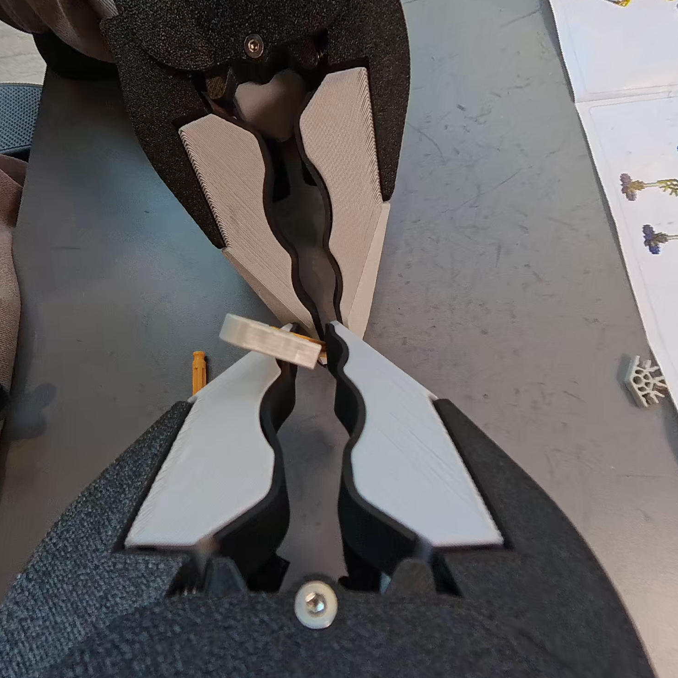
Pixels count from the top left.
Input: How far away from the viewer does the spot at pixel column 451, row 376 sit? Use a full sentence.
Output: The depth at the spot at pixel column 451, row 376 is 0.175 meters.
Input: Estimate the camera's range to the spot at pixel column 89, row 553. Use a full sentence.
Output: The estimated depth of the spot at pixel column 89, row 553 from the camera is 0.056 meters.
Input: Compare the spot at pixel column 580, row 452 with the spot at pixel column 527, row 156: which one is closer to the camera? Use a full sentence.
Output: Weighing the spot at pixel column 580, row 452 against the spot at pixel column 527, row 156 for camera distance, the nearer is the spot at pixel column 580, row 452.
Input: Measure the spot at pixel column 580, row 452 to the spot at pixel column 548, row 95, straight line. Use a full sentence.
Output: The straight-line distance between the spot at pixel column 580, row 452 and the spot at pixel column 548, row 95 is 0.198 meters.
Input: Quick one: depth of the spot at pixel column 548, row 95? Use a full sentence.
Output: The distance between the lens and the spot at pixel column 548, row 95 is 0.231 meters.
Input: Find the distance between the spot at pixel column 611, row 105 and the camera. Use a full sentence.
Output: In camera coordinates, the spot at pixel column 611, row 105 has a depth of 0.227 meters.
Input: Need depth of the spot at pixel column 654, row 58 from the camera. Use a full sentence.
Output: Measured from the camera, the spot at pixel column 654, row 58 is 0.236 meters away.
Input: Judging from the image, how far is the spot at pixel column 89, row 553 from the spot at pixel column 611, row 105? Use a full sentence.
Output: The spot at pixel column 89, row 553 and the spot at pixel column 611, row 105 are 0.303 meters apart.
